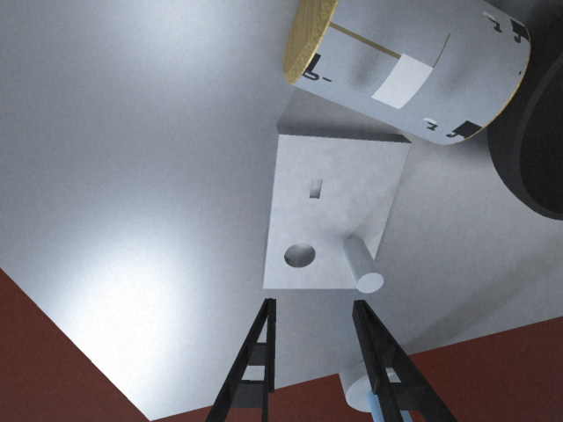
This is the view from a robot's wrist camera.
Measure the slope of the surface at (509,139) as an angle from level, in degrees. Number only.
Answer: 90
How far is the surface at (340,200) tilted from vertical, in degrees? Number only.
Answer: 90
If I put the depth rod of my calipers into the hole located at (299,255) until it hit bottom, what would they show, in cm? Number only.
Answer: 1.0
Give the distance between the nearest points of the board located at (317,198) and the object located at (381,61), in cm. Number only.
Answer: 1.3
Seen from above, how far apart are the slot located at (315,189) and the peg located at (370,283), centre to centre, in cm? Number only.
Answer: 6.7
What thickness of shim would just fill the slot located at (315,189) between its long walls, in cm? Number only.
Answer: 0.8
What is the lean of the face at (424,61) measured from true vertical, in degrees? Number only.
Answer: 87
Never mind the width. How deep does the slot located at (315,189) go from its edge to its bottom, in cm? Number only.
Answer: 0.4
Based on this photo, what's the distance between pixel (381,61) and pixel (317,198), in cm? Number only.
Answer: 11.8
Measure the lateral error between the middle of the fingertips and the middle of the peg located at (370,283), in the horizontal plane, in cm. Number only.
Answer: 7.7
